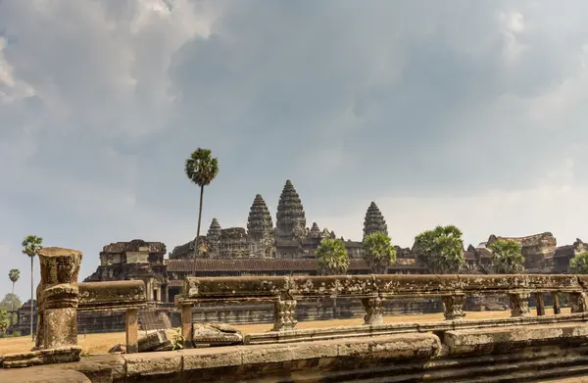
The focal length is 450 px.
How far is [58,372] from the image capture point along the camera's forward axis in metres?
3.44

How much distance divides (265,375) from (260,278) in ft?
8.64

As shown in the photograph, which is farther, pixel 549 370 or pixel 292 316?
pixel 292 316

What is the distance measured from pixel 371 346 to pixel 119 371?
245 centimetres

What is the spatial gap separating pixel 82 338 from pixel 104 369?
4156 cm

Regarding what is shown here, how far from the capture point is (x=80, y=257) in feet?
16.4

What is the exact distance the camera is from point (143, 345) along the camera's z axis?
5.73 m

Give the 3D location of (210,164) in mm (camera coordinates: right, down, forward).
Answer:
(-8857, -2901, 48000)

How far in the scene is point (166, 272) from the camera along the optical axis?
58125 mm

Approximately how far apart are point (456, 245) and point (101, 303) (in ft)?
191

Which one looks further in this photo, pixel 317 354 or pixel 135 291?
pixel 135 291

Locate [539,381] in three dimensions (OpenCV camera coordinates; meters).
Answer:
(2.92, 2.27, 5.41)

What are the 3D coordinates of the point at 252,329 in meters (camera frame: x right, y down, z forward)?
(-3.19, 10.59, 34.81)

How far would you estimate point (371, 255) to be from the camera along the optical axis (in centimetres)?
5953

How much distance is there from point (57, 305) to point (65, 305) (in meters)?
0.07

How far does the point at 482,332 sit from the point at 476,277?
3.42 metres

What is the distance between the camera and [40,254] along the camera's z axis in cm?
487

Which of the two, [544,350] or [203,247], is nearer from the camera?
[544,350]

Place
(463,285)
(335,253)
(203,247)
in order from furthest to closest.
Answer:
(203,247) → (335,253) → (463,285)

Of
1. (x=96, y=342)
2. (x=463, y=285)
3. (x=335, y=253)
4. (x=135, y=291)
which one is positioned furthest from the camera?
(x=335, y=253)

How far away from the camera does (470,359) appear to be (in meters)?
5.23

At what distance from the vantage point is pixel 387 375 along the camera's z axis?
4.82 meters

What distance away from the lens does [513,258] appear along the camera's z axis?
56.6 metres
